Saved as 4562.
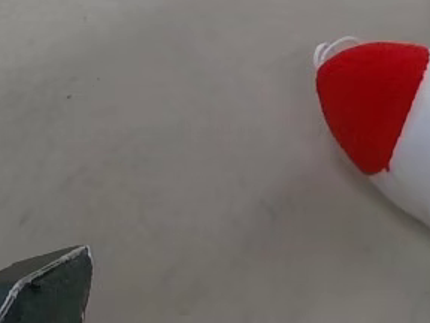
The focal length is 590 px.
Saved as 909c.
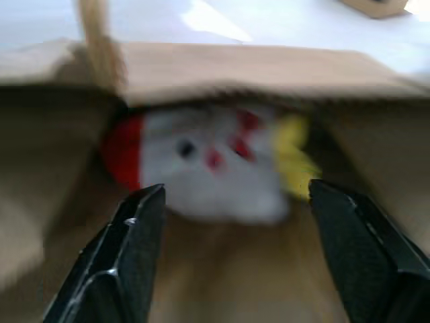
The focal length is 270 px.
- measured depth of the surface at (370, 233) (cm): 6.5
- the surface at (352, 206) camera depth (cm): 7.3
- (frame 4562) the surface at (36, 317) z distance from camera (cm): 7.9
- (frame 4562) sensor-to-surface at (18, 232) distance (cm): 18.5
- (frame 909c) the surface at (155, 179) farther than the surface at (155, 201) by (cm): 3.8
